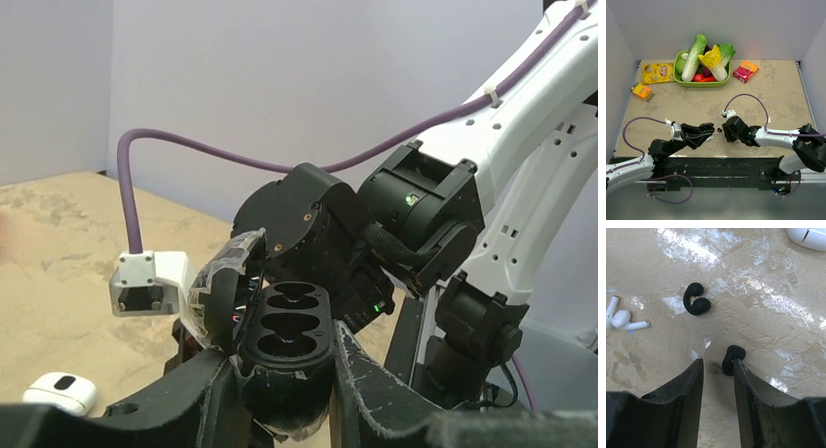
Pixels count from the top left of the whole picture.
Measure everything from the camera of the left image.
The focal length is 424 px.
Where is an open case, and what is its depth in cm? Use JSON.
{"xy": [286, 346], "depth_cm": 11.1}
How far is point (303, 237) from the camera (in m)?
0.216
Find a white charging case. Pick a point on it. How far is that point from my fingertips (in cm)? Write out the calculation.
Where the fingertips would meet: at (291, 332), depth ≈ 14.8 cm
White charging case: at (61, 392), depth ≈ 35.1 cm
Forward = object depth - fingertip depth = 35.1 - 14.8 = 20.3 cm
Right of the fingertips ≈ -20.5 cm
Down from the fingertips ≈ 8.4 cm
Distance = √(forward² + right² + down²) = √(20.3² + (-20.5)² + 8.4²) = 30.0 cm
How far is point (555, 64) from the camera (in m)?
0.296
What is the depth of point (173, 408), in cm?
7.4
